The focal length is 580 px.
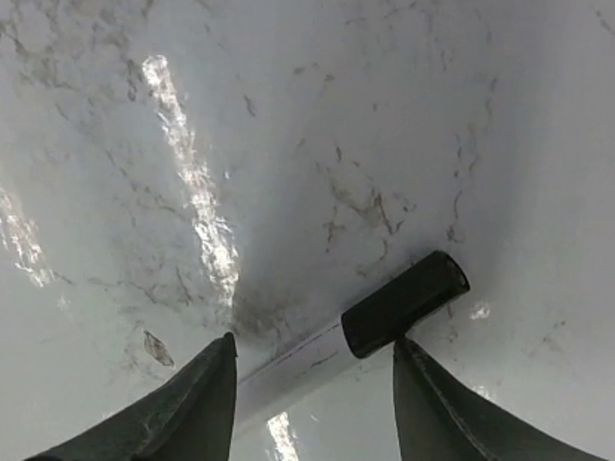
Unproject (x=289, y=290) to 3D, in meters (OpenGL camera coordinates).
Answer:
(-0.004, -0.015, -0.145)

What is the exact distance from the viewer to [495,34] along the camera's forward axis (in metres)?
0.112

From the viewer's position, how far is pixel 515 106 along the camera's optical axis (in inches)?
4.61

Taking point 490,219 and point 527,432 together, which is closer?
point 527,432

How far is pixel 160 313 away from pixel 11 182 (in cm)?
4.8

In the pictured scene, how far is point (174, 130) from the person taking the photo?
13.0 centimetres

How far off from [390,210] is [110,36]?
6.9 cm

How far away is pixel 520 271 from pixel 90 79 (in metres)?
0.105

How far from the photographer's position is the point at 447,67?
115 mm

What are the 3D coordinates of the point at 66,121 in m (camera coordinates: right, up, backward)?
(-0.054, 0.024, -0.132)

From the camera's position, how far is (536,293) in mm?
136

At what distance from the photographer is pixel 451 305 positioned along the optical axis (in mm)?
141

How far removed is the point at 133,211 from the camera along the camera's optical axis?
0.141 meters

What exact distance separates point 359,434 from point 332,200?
75mm

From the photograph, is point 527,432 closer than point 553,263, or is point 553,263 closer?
point 527,432

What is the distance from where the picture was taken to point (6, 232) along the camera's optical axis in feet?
0.488

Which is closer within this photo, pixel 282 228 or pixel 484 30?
pixel 484 30

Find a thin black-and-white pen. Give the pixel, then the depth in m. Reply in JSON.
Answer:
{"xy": [405, 302], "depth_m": 0.134}
